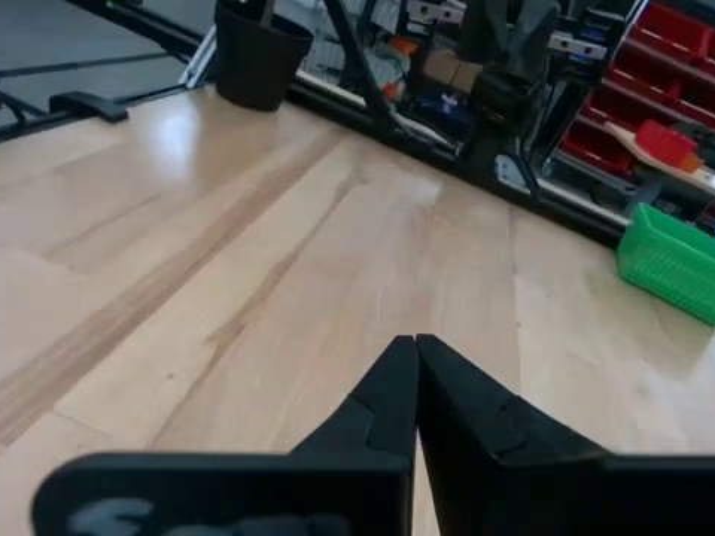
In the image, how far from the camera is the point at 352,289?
1.176ft

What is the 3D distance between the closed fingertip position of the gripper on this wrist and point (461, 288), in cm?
31.9

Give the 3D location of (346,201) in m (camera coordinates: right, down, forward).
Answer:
(-0.011, -0.065, 0.475)

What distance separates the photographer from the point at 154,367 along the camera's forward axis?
243mm

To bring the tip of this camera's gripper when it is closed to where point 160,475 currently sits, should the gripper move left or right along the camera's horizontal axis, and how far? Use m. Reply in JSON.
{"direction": "left", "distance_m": 0.027}

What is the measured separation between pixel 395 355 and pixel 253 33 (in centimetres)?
53.6

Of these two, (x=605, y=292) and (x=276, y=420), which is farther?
(x=605, y=292)

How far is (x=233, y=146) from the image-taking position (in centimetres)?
48.5

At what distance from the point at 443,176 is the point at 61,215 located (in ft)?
1.494

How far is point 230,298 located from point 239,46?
36.7 cm

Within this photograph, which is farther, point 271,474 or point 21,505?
point 21,505

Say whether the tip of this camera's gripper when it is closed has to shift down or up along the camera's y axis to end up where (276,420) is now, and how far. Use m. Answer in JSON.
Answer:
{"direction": "down", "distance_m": 0.057}

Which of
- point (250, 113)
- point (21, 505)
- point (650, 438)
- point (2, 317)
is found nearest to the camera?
point (21, 505)

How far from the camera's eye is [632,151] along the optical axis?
2.192 m

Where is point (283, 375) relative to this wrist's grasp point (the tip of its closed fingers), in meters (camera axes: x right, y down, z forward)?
(-0.053, 0.040, 0.159)

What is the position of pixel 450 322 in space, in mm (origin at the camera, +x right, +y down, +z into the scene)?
(71, 42, 370)

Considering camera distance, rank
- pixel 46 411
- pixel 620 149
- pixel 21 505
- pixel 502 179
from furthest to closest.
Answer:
pixel 620 149 → pixel 502 179 → pixel 46 411 → pixel 21 505

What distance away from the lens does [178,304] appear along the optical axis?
0.932ft

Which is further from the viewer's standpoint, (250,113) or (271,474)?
(250,113)

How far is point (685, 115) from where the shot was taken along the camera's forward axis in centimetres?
323.4

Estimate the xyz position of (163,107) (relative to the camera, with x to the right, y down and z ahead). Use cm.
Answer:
(-20.1, -16.5, 50.2)

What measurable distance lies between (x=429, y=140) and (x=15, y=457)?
1.981 feet

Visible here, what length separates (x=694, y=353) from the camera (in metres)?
0.482

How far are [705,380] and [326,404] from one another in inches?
15.25

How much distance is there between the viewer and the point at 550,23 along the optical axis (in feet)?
1.263

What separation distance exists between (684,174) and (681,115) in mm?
1491

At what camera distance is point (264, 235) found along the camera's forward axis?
374mm
